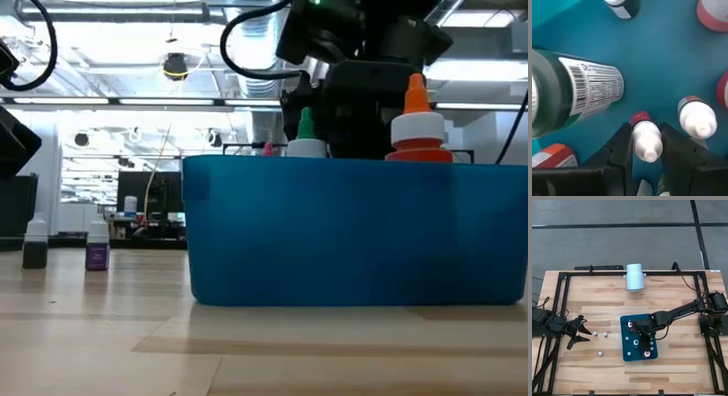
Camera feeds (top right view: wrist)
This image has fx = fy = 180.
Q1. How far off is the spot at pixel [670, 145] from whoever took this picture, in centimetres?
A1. Around 8.1 cm.

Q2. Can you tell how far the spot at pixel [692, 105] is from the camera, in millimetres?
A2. Roughly 90 mm.

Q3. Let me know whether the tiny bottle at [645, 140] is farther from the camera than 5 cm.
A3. Yes

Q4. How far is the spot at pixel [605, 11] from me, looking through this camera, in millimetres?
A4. I'd say 130 mm.

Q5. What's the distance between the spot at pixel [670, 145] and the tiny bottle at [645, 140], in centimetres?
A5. 1.2 cm

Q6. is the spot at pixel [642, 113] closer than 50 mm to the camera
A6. No

